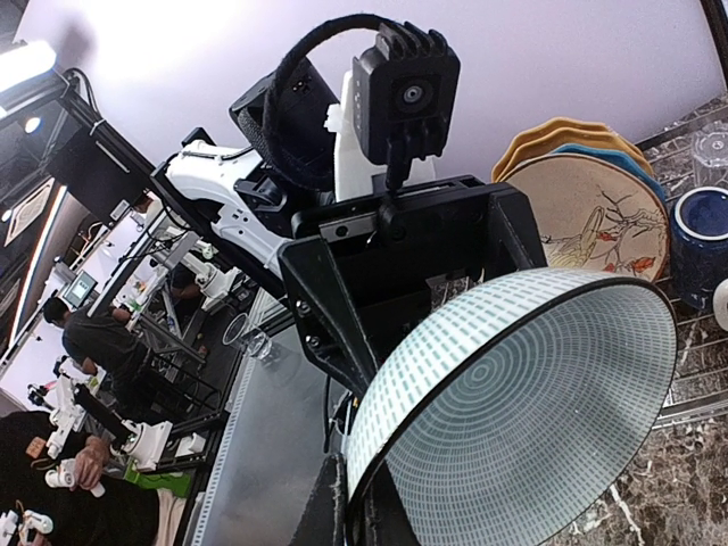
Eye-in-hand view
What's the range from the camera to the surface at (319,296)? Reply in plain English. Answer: From the viewpoint of this photo, the surface at (319,296) is 14.4cm away.
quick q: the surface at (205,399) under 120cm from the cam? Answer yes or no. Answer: No
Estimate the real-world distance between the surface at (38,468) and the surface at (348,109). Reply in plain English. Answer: The distance from the surface at (38,468) to the surface at (348,109) is 105.7cm.
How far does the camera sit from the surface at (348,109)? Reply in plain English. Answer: The estimated depth of the surface at (348,109) from the camera is 15.3cm.
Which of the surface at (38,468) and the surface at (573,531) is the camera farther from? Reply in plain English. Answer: Of the surface at (38,468) and the surface at (573,531), the one farther from the camera is the surface at (38,468).
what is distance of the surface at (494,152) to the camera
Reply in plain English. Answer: The surface at (494,152) lies at roughly 60.2cm from the camera.
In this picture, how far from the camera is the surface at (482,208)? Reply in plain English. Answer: The surface at (482,208) is at a depth of 17.9cm.
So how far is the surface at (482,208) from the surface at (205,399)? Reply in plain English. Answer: The distance of the surface at (482,208) from the surface at (205,399) is about 313.9cm.
